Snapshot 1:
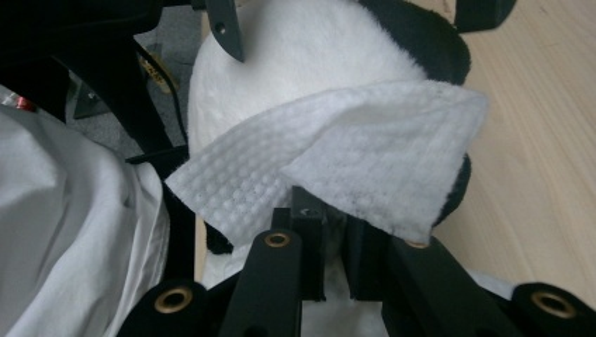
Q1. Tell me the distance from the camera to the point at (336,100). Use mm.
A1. about 96 millimetres

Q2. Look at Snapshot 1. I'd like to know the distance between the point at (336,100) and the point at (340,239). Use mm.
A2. about 43 millimetres

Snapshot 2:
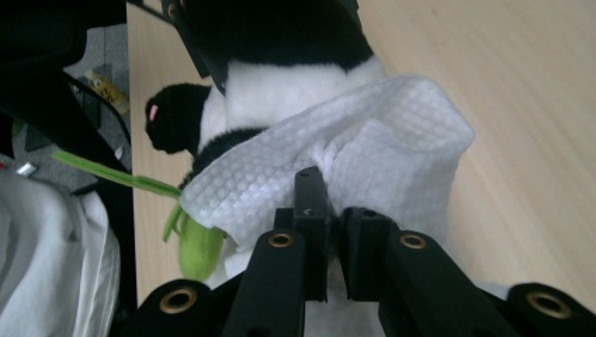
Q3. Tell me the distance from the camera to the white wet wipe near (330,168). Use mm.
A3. about 106 millimetres

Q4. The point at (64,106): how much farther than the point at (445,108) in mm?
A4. about 298 millimetres

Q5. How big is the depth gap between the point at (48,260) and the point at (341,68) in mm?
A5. about 157 millimetres

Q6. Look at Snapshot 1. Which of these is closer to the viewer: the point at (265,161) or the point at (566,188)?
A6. the point at (265,161)

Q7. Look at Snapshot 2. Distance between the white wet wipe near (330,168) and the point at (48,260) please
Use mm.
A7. about 322 millimetres

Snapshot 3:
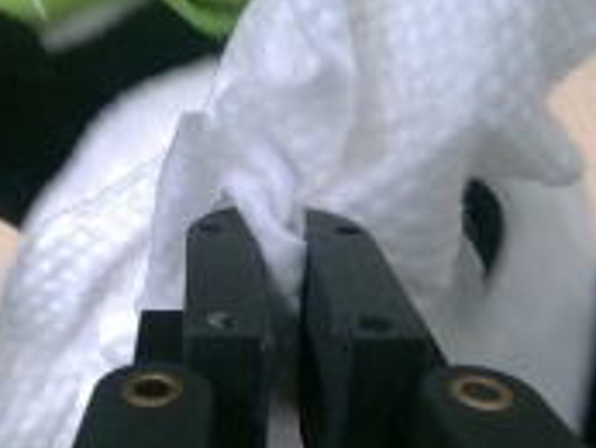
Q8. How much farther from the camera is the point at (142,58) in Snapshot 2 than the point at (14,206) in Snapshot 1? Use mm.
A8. 112 millimetres

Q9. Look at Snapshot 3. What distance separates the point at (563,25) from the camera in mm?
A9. about 127 millimetres

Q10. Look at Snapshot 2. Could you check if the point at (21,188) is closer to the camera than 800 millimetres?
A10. yes

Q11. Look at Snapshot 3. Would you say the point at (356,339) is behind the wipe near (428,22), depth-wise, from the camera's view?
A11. no

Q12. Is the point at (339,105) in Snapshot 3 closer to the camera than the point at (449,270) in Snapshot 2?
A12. no

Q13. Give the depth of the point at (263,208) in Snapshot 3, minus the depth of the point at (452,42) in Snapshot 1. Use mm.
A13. -26 millimetres

